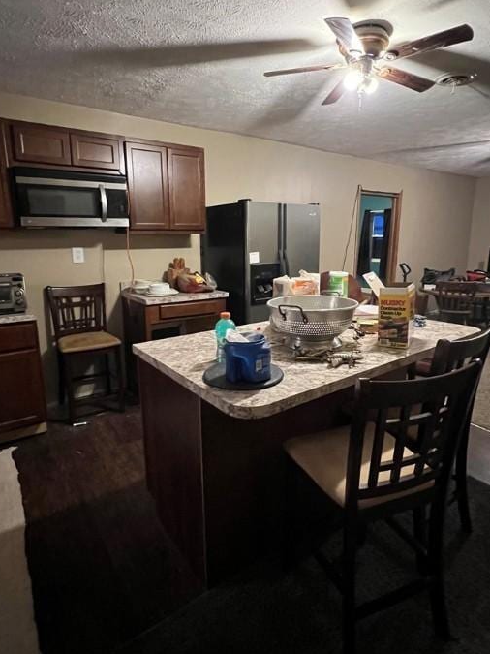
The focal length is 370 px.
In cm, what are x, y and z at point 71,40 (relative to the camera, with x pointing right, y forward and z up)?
(-90, 187, 149)

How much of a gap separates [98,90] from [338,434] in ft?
8.87

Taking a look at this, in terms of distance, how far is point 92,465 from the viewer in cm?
230

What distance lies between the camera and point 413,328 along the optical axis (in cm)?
182

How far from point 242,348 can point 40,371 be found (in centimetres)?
194

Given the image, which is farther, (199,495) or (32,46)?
(32,46)

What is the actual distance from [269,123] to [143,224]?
1.49 m

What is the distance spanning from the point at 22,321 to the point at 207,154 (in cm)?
228

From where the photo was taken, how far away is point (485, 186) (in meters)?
6.66

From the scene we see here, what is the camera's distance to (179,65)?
2168 mm

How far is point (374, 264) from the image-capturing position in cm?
684

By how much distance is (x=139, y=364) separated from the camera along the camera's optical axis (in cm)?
178

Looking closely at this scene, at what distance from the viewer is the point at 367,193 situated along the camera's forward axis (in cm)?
508

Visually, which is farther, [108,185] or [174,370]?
[108,185]

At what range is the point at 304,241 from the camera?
3.57m

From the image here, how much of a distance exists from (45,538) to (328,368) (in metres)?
1.54

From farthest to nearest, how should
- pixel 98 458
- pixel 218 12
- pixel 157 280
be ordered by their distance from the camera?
pixel 157 280 → pixel 98 458 → pixel 218 12

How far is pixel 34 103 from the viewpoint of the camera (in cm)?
264

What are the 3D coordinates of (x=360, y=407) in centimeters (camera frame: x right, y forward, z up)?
(31, 98, -21)

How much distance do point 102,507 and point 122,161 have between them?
2391 millimetres

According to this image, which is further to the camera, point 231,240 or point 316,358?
point 231,240

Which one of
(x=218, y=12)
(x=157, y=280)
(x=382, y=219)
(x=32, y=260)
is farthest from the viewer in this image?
(x=382, y=219)

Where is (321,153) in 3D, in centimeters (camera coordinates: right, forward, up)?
(93, 441, 211)
